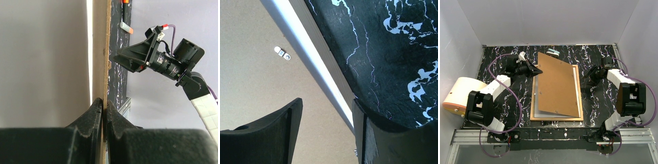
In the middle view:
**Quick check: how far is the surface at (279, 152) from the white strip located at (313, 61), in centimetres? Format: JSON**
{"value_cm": 14}

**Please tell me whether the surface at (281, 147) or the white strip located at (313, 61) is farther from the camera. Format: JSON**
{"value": "white strip located at (313, 61)"}

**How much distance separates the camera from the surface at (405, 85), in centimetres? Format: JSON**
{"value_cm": 16}

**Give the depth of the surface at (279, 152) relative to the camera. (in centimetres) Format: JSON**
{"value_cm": 8}

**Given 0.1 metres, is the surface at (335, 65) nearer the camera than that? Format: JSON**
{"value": false}

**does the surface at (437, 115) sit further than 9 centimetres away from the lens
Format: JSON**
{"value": true}

